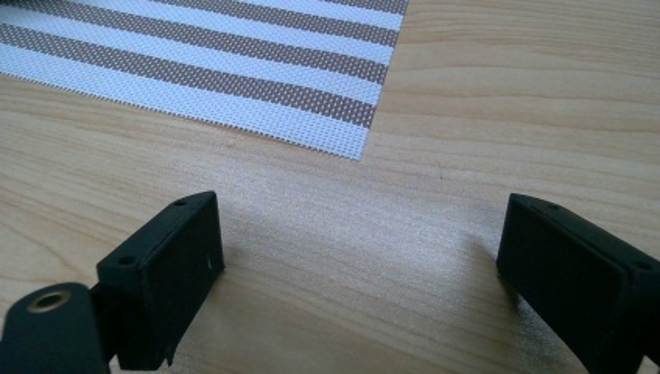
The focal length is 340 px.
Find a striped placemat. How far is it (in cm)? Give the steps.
Pixel: (265, 66)
Edge pixels: (25, 79), (383, 79)
Span in the image = 383 - 25 = 358 px
Physical span ≈ 14.6 cm
Distance = focal length × physical span / span in the image = 340 × 14.6 / 358 = 13.9 cm
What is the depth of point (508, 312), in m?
0.094
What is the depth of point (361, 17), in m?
0.154
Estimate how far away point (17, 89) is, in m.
0.134
